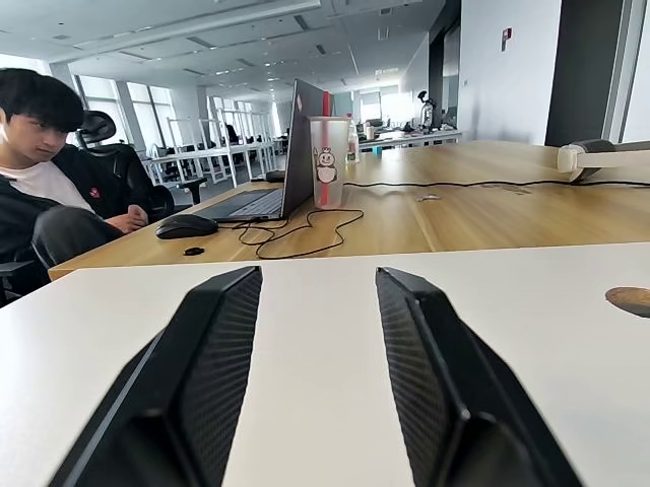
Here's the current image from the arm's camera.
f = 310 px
The distance between the lens and the wooden desk seen at <488, 212> is 0.480 m.
A straight line from the wooden desk seen at <488, 212> to the surface at <284, 228> would be 0.331 m long.
The real-world distance between the surface at <596, 165> and the cup seen at <327, 161> is approximately 0.461 m.
